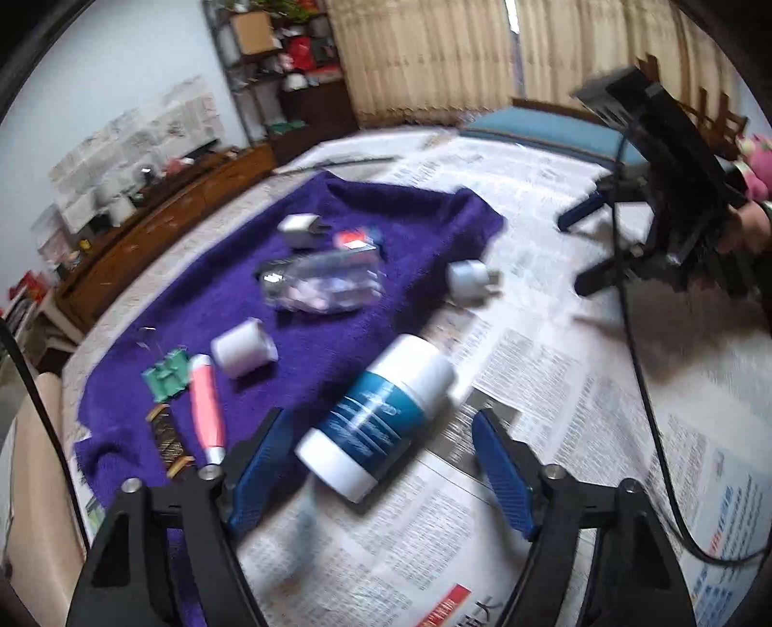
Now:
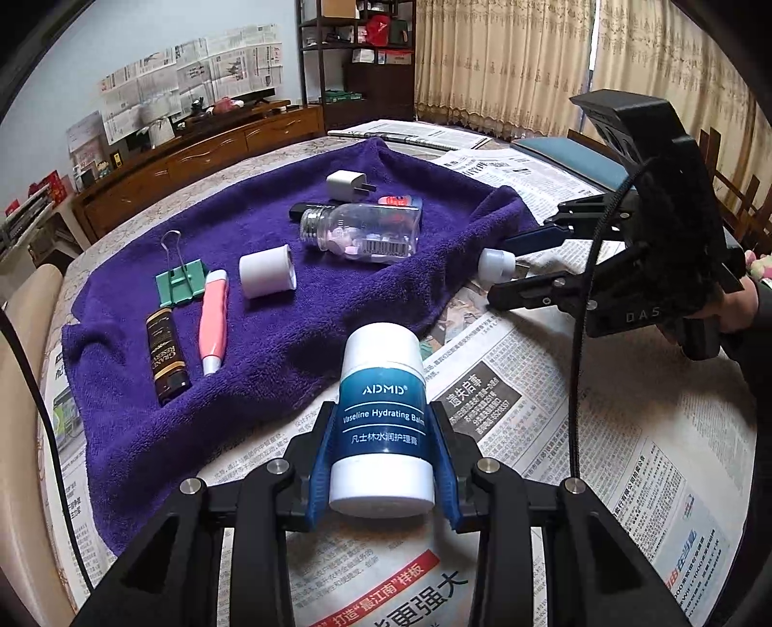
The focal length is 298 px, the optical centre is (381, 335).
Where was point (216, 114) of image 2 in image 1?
[169, 178]
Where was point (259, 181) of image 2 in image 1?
[218, 249]
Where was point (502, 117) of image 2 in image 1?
[444, 105]
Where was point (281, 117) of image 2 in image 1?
[232, 164]
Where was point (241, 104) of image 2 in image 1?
[191, 161]
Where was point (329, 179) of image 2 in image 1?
[286, 229]
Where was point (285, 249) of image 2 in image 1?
[254, 323]
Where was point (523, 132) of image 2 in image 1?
[469, 114]
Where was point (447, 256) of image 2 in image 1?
[415, 286]
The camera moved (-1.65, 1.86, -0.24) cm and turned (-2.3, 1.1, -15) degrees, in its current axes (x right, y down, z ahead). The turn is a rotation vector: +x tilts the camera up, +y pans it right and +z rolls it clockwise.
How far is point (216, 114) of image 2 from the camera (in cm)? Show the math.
In image 1: (169, 178)
Lens distortion: too large to triangulate
Estimated depth ≈ 123.9 cm
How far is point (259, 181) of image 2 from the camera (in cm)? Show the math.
In image 1: (218, 249)
Lens distortion: too large to triangulate
Estimated depth ≈ 24.7 cm
